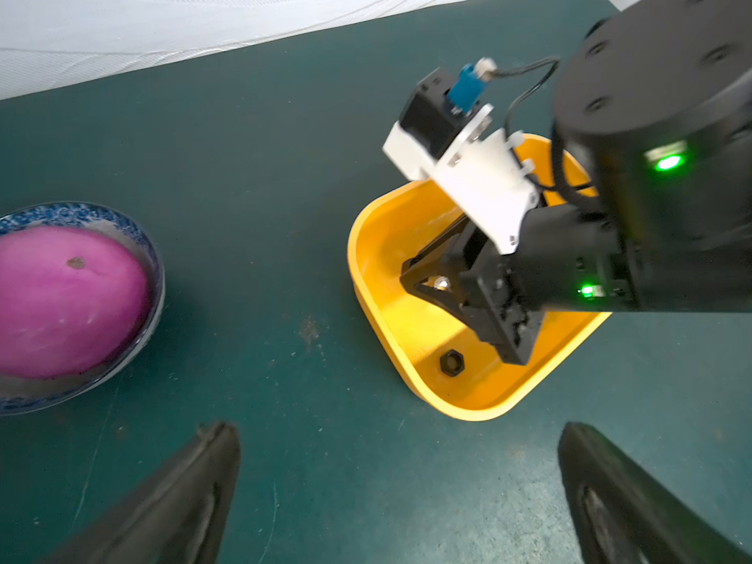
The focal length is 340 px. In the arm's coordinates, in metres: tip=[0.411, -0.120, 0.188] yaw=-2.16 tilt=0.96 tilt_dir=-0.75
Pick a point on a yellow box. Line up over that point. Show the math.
Yellow box: at (390, 227)
Going straight down, the gripper lands at: (345, 437)
Gap right in the image ≈ 0.024 m
Gap up in the image ≈ 0.148 m
Image right, in the arm's axes = (cos(yaw), sin(yaw)) = (cos(-2.16), sin(-2.16)) = (-0.556, -0.831)
Image up, in the arm's axes = (-sin(yaw), cos(yaw)) = (0.831, -0.556)
Move = gap right · image right + gap up · image up = 0.024 · (-0.556, -0.831) + 0.148 · (0.831, -0.556) = (0.110, -0.102) m
Goal = tip + move = (0.411, -0.120) + (0.110, -0.102) = (0.521, -0.222) m
Length of the move = √(0.110² + (-0.102)²) = 0.150 m
Lined up before moving (within 0.02 m)? 0.150 ≥ 0.02, so no
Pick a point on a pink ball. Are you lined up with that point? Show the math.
Pink ball: at (49, 295)
Going straight down, the gripper lands at: (345, 437)
Gap right in the image ≈ -0.161 m
Gap up in the image ≈ 0.061 m
Image right, in the arm's axes = (cos(yaw), sin(yaw)) = (cos(-2.16), sin(-2.16)) = (-0.556, -0.831)
Image up, in the arm's axes = (-sin(yaw), cos(yaw)) = (0.831, -0.556)
Move = gap right · image right + gap up · image up = -0.161 · (-0.556, -0.831) + 0.061 · (0.831, -0.556) = (0.140, 0.100) m
Goal = tip + move = (0.411, -0.120) + (0.140, 0.100) = (0.551, -0.020) m
Length of the move = √(0.140² + 0.100²) = 0.172 m
Lined up (within 0.02 m)? 0.172 ≥ 0.02, so no
